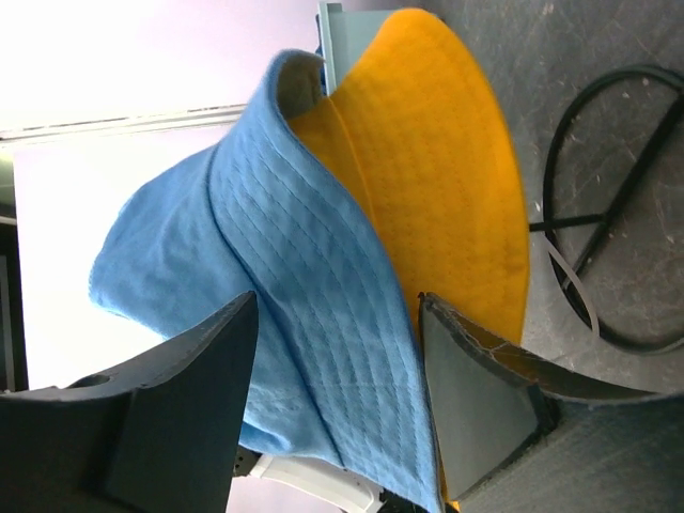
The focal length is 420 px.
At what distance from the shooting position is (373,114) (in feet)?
0.507

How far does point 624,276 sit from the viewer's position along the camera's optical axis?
21.7cm

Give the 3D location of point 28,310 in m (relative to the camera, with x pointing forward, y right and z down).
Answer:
(0.961, -0.730, 0.123)

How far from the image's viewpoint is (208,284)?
0.154 m

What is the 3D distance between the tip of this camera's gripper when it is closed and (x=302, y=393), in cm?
3.4

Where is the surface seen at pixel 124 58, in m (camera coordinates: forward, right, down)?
(0.694, -0.365, -0.335)

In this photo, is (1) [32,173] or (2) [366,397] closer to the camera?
(2) [366,397]

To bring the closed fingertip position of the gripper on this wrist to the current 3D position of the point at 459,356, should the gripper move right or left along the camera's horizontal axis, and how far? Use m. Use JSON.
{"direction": "right", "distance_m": 0.029}

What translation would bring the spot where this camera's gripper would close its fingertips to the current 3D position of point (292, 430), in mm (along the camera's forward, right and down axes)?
(6, -17, 48)

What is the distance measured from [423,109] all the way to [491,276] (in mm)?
63

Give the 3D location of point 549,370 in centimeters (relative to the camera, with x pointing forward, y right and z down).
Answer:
(8.1, 4.1, 2.2)

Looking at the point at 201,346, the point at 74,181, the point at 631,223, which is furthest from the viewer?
the point at 74,181

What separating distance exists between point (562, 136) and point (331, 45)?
29.3cm

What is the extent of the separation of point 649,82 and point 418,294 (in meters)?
0.151

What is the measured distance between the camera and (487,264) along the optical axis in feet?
0.454

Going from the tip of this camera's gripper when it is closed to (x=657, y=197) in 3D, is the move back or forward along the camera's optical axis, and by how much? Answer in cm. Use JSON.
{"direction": "forward", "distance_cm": 3.9}

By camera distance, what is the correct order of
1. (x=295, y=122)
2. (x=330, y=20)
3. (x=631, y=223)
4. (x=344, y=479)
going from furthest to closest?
(x=344, y=479)
(x=330, y=20)
(x=631, y=223)
(x=295, y=122)

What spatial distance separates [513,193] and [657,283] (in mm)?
114

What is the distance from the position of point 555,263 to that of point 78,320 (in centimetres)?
102.6

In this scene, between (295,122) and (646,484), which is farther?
(295,122)

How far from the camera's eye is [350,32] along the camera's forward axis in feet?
1.524

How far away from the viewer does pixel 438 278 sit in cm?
14.2

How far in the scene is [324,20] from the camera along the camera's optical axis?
0.461 meters

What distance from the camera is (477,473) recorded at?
8.4 centimetres

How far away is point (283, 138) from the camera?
0.139 metres

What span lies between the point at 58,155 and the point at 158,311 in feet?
3.421

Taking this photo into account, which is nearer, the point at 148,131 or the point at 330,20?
the point at 330,20
